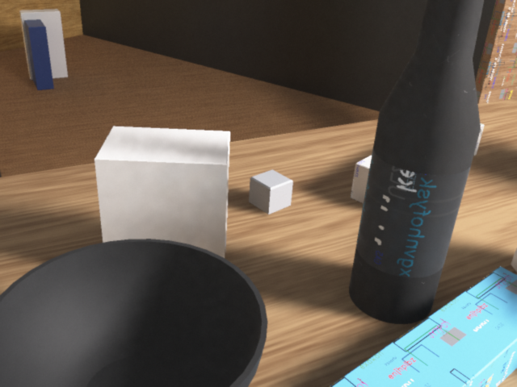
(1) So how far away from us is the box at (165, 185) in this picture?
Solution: 14.5 inches
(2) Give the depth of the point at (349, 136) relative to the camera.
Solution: 25.9 inches
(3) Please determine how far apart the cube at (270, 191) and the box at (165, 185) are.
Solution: 5.2 inches
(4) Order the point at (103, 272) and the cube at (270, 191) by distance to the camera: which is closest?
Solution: the point at (103, 272)
